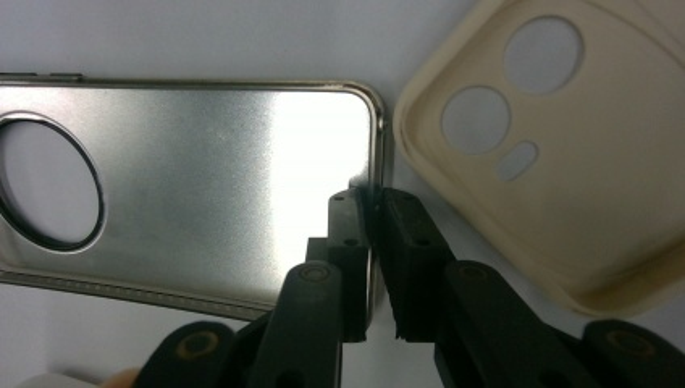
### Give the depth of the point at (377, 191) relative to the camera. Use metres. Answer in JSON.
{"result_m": 0.096}

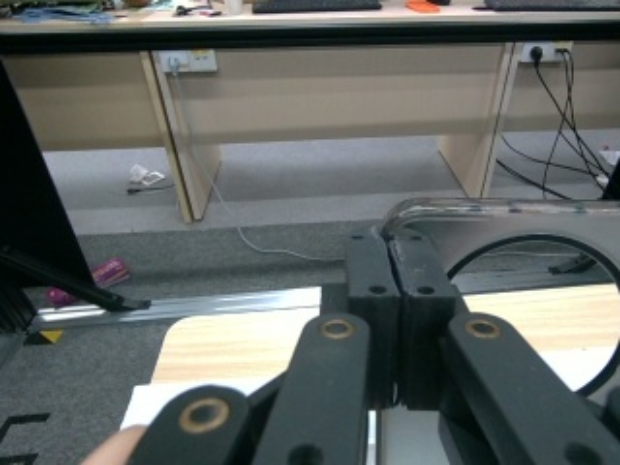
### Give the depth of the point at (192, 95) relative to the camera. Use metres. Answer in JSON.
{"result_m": 1.481}

